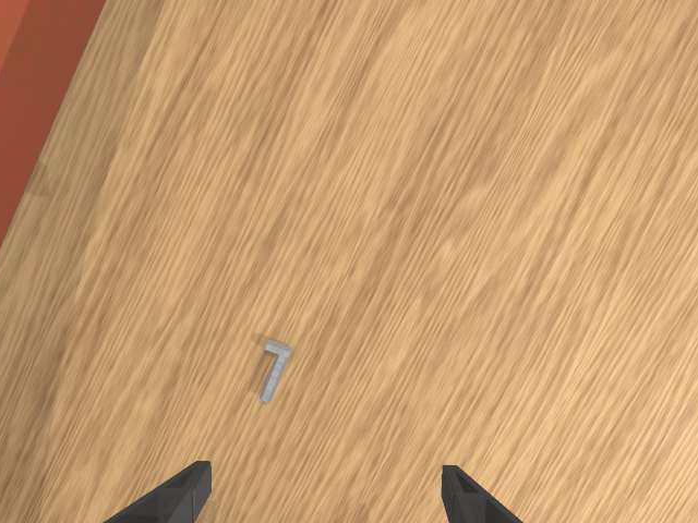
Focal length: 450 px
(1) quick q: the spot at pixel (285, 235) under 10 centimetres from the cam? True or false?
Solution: false
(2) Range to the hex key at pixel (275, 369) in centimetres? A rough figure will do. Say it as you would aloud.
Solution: twenty-eight centimetres
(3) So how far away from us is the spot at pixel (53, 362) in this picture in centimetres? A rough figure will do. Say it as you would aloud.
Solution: twenty-nine centimetres
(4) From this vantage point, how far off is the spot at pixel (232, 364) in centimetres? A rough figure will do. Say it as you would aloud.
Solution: twenty-nine centimetres
